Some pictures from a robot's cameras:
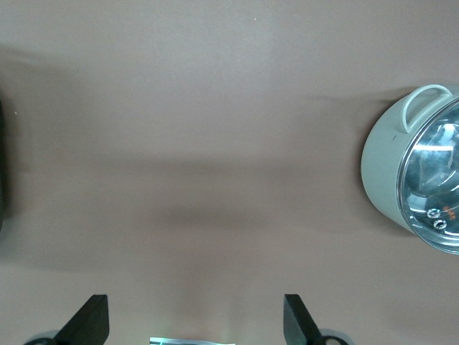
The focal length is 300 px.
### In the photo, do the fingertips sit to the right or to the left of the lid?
left

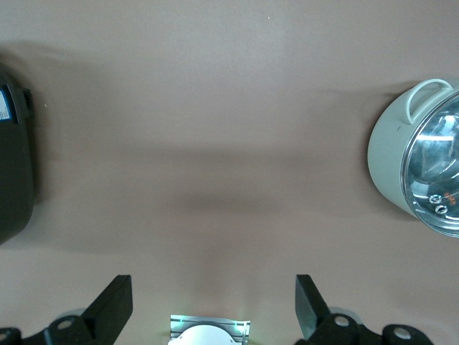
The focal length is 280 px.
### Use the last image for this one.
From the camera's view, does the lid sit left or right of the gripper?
right

